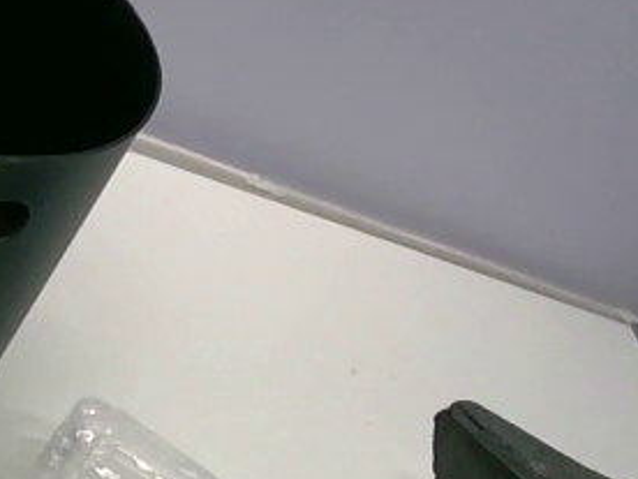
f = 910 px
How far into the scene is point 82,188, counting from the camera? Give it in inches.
12.5 in.

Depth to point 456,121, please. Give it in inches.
34.0 in.

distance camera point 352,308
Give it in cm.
78.7 cm.

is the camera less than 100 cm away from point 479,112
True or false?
True.

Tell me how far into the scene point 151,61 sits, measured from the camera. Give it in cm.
37.3 cm.

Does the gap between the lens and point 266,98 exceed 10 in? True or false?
True.

